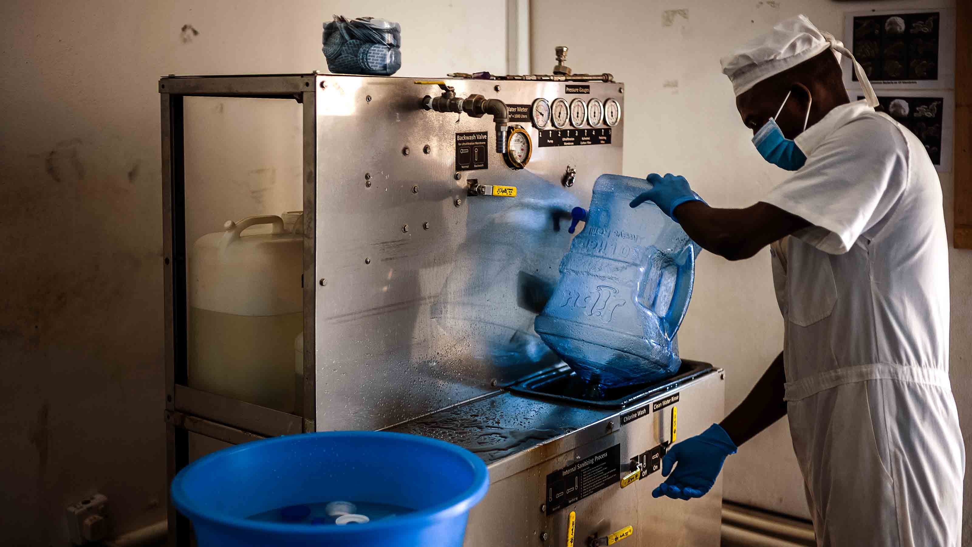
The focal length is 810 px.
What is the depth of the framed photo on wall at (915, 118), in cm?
230.9
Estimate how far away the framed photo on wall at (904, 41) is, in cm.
231.8
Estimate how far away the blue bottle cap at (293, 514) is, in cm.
104.9
